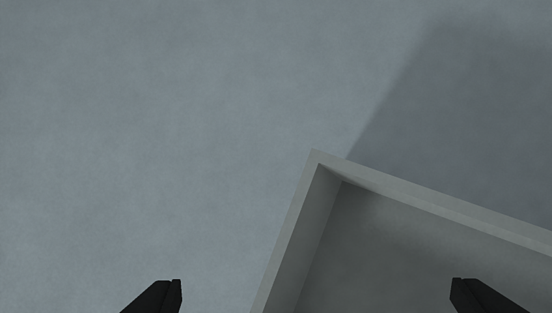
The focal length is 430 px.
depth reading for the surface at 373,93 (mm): 244
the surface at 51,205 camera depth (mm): 294
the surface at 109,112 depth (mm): 292
